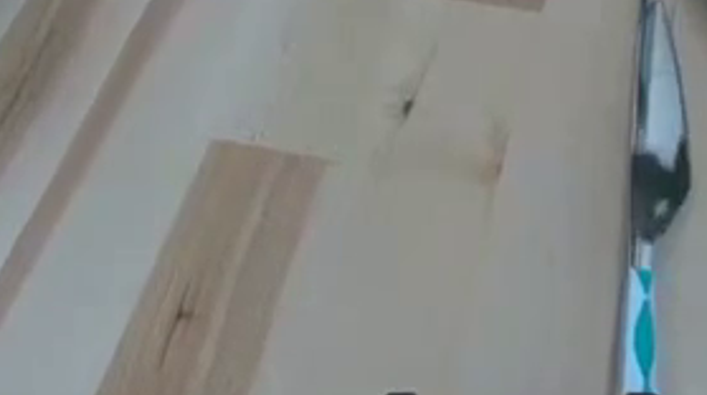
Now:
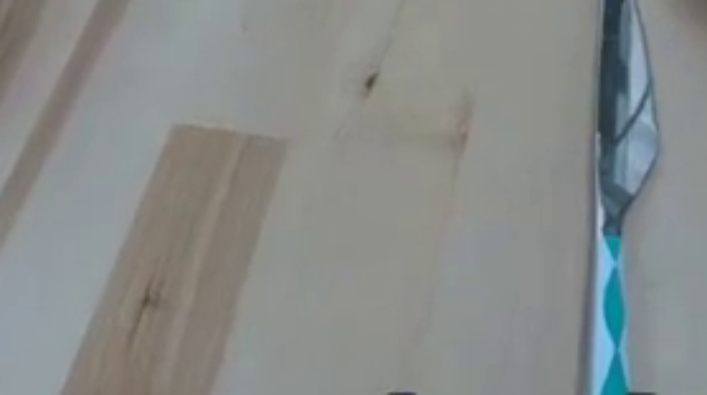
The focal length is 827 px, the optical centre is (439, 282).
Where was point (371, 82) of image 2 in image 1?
[408, 106]
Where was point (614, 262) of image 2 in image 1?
[645, 294]
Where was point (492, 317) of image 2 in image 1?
[523, 345]
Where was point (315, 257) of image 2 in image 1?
[349, 277]
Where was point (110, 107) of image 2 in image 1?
[150, 120]
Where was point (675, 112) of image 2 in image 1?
out of view
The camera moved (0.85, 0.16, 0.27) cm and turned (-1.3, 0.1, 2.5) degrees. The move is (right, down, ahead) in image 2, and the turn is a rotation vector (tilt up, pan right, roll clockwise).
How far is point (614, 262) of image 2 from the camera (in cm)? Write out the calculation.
In image 1: (645, 294)
Lens distortion: small
Corrected for the turn = (645, 294) rotated by (1.3, -0.1, -2.5) degrees = (643, 266)
Parallax in x = 643 - 614 = 29 px
Pixels from centre = 643 - 439 = 204 px
Depth = (focal length * move right - pixels from centre * move ahead) / parallax = (827 * 0.85 - 204 * 0.27) / 29 = (702.95 - 55.08) / 29 = 647.87 / 29 = 22.3 cm
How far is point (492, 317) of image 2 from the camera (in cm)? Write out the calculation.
In image 1: (523, 345)
Lens distortion: small
Corrected for the turn = (523, 345) rotated by (1.3, -0.1, -2.5) degrees = (524, 322)
Parallax in x = 524 - 492 = 32 px
Pixels from centre = 524 - 439 = 85 px
Depth = (focal length * move right - pixels from centre * move ahead) / parallax = (827 * 0.85 - 85 * 0.27) / 32 = (702.95 - 22.95) / 32 = 680 / 32 = 21.2 cm
